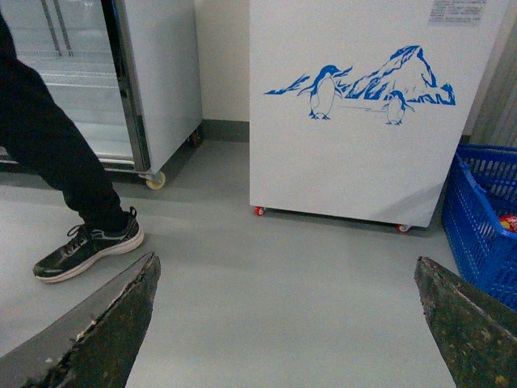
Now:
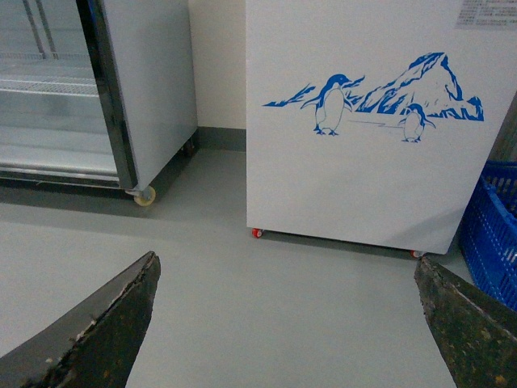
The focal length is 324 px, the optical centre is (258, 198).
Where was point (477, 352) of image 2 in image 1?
on the gripper
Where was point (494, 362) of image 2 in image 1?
on the gripper
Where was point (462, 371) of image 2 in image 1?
on the gripper
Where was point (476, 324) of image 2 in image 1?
on the gripper
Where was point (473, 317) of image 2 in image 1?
on the gripper
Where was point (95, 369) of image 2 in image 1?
on the gripper
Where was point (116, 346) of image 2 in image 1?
on the gripper
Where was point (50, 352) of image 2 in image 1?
on the gripper
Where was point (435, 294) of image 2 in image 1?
on the gripper
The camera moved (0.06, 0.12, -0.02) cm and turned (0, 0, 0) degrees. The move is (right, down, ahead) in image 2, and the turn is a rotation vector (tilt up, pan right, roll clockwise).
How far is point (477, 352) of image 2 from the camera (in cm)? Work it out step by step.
Match in image 1: it moves with the camera, so can't triangulate
Depth ~ 7.5 cm
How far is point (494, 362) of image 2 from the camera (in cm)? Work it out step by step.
Match in image 1: it moves with the camera, so can't triangulate
Depth ~ 7.1 cm
